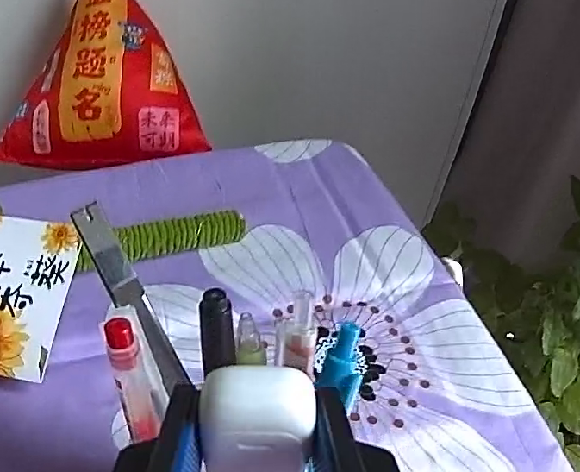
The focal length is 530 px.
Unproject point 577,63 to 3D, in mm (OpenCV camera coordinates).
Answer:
(420, -256, 662)

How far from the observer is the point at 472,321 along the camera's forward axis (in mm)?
338

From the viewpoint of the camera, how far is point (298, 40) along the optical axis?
618 mm

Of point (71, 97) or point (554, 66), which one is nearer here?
point (71, 97)

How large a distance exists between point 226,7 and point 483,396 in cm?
47.5

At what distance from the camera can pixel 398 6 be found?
63.6 centimetres

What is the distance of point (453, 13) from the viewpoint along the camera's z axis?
2.208 ft

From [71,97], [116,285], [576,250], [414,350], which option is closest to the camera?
[116,285]

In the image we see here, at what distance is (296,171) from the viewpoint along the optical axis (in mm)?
432

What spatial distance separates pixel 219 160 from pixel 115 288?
277 millimetres

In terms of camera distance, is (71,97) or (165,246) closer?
(165,246)

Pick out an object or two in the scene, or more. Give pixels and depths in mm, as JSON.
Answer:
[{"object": "white tube", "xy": [258, 440], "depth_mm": 104}]

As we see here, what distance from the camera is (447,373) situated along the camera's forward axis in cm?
30.8

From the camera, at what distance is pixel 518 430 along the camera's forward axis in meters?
0.282

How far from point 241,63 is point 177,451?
574mm

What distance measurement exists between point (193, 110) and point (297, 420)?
0.388 metres

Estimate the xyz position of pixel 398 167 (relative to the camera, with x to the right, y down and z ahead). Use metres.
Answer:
(0.177, -0.112, 0.847)

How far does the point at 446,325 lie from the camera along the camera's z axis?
333 millimetres
